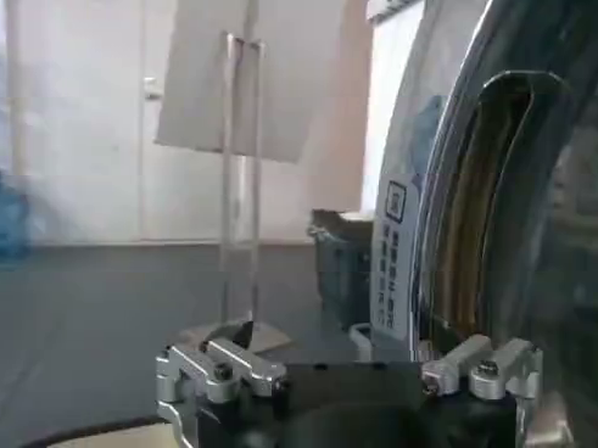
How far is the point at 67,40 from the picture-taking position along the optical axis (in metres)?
2.758

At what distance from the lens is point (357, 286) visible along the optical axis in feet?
5.143

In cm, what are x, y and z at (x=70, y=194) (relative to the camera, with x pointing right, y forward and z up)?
(-156.8, 286.3, 20.2)

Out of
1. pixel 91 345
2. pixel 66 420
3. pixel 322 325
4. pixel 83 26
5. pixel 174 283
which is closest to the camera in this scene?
pixel 66 420

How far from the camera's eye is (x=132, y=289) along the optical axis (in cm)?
202.5

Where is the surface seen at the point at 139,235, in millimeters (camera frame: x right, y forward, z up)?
(-1166, 3035, -87)

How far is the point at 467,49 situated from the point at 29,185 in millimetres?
3193

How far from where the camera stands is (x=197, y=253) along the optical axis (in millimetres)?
3041

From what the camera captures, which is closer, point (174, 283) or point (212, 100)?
point (212, 100)

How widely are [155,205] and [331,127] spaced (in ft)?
4.796

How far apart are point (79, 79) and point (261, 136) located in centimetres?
200.8

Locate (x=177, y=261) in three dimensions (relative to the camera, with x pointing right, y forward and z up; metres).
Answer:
(-0.811, 2.753, -0.250)

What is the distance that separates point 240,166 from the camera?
306.5cm

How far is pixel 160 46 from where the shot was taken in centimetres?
292.4

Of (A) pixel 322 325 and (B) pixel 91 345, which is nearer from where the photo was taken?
(B) pixel 91 345

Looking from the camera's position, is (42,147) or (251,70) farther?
(42,147)

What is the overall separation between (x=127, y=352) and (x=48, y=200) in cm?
199.7

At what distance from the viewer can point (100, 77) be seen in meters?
2.842

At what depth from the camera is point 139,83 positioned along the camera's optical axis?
2.916 meters

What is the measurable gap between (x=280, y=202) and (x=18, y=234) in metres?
1.708

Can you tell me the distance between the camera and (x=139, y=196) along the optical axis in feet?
9.843

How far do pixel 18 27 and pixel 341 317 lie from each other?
107.53 inches

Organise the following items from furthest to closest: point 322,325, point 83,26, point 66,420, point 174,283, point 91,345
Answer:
point 83,26 → point 174,283 → point 322,325 → point 91,345 → point 66,420
